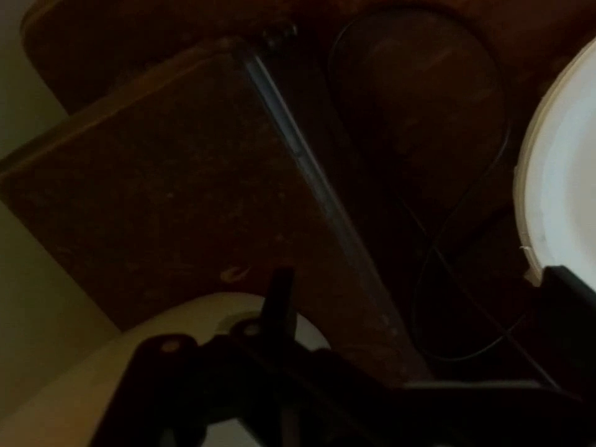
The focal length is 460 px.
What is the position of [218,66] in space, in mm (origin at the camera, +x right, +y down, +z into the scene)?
(-44, -89, 261)

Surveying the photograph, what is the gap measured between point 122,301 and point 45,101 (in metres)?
0.233

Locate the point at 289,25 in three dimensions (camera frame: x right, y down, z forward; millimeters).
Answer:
(-6, -150, 346)

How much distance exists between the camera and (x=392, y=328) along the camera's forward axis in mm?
332

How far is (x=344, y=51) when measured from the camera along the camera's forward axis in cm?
35.7

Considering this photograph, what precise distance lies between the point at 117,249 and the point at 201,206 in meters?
0.089

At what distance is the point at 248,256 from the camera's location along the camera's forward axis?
326 mm

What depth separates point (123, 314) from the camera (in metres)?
0.396

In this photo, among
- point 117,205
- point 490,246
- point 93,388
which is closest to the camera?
point 93,388

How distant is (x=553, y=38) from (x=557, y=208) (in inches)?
4.80

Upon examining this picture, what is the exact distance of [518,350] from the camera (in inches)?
15.45

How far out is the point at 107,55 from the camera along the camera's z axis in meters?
0.416

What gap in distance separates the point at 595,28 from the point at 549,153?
4.05 inches

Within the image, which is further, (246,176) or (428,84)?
(428,84)

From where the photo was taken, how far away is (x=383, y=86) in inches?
14.33

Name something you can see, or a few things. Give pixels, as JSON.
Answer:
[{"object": "black cable", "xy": [505, 133]}]

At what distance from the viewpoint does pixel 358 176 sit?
0.352 m

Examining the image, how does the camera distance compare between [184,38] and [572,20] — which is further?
[184,38]
